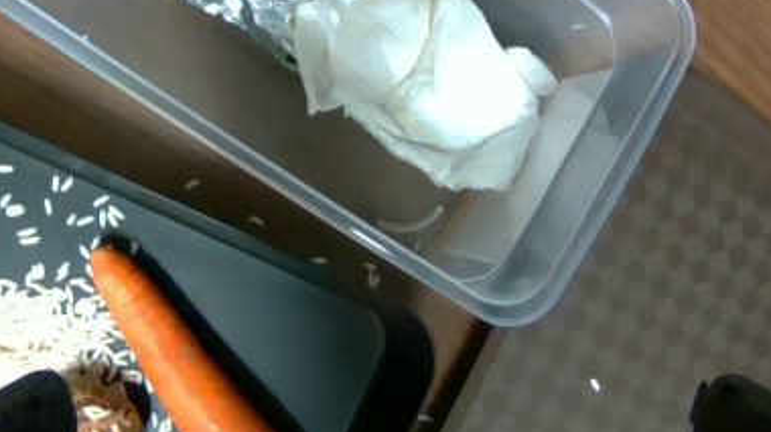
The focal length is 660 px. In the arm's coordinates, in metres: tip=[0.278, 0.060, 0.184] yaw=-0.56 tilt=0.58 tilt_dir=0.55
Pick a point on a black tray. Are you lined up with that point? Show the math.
Black tray: pixel (315, 309)
Going straight down, the gripper lands at: (258, 277)
Gap right in the image ≈ 0.024 m
Gap up in the image ≈ -0.014 m
Image right, in the arm's axes = (cos(yaw), sin(yaw)) = (cos(-0.56), sin(-0.56)) = (0.847, -0.531)
Image up, in the arm's axes = (-sin(yaw), cos(yaw)) = (0.531, 0.847)
Move = gap right × image right + gap up × image up = 0.024 × (0.847, -0.531) + (-0.014) × (0.531, 0.847) = (0.013, -0.025) m
Goal = tip + move = (0.278, 0.060) + (0.013, -0.025) = (0.291, 0.035) m
Length of the move = √(0.013² + (-0.025)²) = 0.028 m
Lined up (within 0.02 m)? 0.028 ≥ 0.02, so no
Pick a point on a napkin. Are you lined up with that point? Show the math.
Napkin: pixel (427, 76)
Going straight down, the gripper lands at: (258, 277)
Gap right in the image ≈ 0.062 m
Gap up in the image ≈ 0.084 m
Image right, in the arm's axes = (cos(yaw), sin(yaw)) = (cos(-0.56), sin(-0.56)) = (0.847, -0.531)
Image up, in the arm's axes = (-sin(yaw), cos(yaw)) = (0.531, 0.847)
Move = gap right × image right + gap up × image up = 0.062 × (0.847, -0.531) + 0.084 × (0.531, 0.847) = (0.097, 0.038) m
Goal = tip + move = (0.278, 0.060) + (0.097, 0.038) = (0.375, 0.098) m
Length of the move = √(0.097² + 0.038²) = 0.104 m
Lined up (within 0.02 m)? 0.104 ≥ 0.02, so no
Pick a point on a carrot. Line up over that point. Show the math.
Carrot: pixel (193, 400)
Going straight down, the gripper lands at: (258, 277)
Gap right in the image ≈ -0.026 m
Gap up in the image ≈ -0.045 m
Image right, in the arm's axes = (cos(yaw), sin(yaw)) = (cos(-0.56), sin(-0.56)) = (0.847, -0.531)
Image up, in the arm's axes = (-sin(yaw), cos(yaw)) = (0.531, 0.847)
Move = gap right × image right + gap up × image up = -0.026 × (0.847, -0.531) + (-0.045) × (0.531, 0.847) = (-0.046, -0.024) m
Goal = tip + move = (0.278, 0.060) + (-0.046, -0.024) = (0.232, 0.036) m
Length of the move = √((-0.046)² + (-0.024)²) = 0.052 m
Lined up to begin with (within 0.02 m)? 0.052 ≥ 0.02, so no
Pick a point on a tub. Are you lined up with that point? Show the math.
Tub: pixel (589, 116)
Going straight down, the gripper lands at: (258, 277)
Gap right in the image ≈ 0.117 m
Gap up in the image ≈ 0.066 m
Image right, in the arm's axes = (cos(yaw), sin(yaw)) = (cos(-0.56), sin(-0.56)) = (0.847, -0.531)
Image up, in the arm's axes = (-sin(yaw), cos(yaw)) = (0.531, 0.847)
Move = gap right × image right + gap up × image up = 0.117 × (0.847, -0.531) + 0.066 × (0.531, 0.847) = (0.134, -0.006) m
Goal = tip + move = (0.278, 0.060) + (0.134, -0.006) = (0.412, 0.054) m
Length of the move = √(0.134² + (-0.006)²) = 0.134 m
Lined up (within 0.02 m)? 0.134 ≥ 0.02, so no
